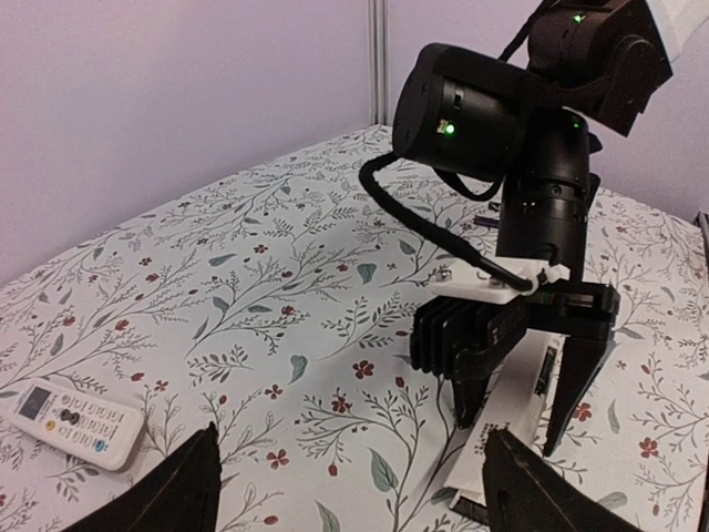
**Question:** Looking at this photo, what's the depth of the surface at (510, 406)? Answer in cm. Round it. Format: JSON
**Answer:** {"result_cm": 21}

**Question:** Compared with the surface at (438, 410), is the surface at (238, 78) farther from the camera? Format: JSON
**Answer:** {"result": true}

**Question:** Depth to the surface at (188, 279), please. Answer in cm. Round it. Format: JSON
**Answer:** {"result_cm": 37}

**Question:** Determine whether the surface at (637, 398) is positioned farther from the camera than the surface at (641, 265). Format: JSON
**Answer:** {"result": false}

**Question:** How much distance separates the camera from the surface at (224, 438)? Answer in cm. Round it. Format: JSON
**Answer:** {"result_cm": 23}

